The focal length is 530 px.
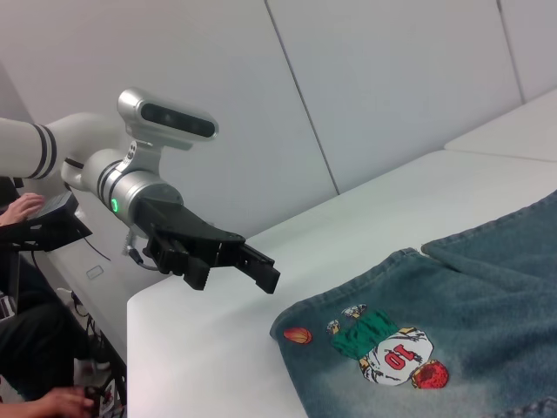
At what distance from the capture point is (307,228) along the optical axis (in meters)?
0.834

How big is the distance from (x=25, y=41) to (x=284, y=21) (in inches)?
14.73

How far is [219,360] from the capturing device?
555 millimetres

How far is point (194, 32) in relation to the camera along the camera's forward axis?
0.797m

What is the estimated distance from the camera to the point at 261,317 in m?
0.611

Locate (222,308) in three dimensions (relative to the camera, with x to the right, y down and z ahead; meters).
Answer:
(-0.080, 0.127, 0.679)

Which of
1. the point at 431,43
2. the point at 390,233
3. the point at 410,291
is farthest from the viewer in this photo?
the point at 431,43

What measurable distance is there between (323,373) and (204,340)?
19.5 cm

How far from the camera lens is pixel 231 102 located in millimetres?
838

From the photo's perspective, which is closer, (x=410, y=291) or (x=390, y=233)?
(x=410, y=291)

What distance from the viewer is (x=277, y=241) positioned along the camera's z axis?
83.5cm

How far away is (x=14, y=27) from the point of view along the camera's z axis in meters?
0.728

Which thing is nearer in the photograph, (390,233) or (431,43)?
(390,233)

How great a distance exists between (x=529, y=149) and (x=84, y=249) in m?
1.072

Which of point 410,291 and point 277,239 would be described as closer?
point 410,291

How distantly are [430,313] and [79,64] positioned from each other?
0.594 metres

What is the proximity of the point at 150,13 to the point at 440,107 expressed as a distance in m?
0.511

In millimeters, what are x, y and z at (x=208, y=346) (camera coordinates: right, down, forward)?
(-86, 154, 598)

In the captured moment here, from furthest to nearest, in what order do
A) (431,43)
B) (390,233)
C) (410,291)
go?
(431,43), (390,233), (410,291)

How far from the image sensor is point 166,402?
521 millimetres

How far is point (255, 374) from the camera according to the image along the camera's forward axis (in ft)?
1.652

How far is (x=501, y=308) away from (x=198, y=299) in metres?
0.427

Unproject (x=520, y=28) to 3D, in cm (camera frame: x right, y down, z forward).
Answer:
(41.8, -32.2, 94.0)
